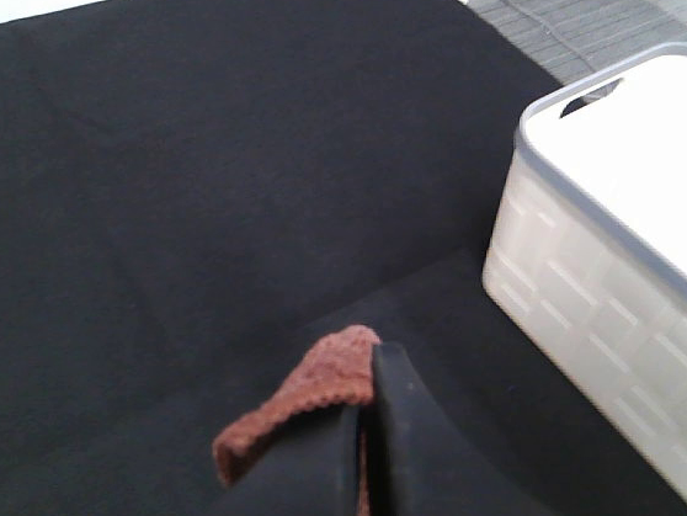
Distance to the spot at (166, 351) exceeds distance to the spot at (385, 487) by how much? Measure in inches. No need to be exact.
19 inches
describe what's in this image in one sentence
A dark gripper is at a small pinkish-red cloth over a black surface, with a white basket on the right.
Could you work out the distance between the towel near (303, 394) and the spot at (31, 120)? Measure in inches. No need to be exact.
30 inches
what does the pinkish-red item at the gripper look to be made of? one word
Fabric
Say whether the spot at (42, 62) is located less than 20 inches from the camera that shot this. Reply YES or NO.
NO
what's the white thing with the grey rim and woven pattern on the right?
It's a storage basket or bin with a handle cutout.
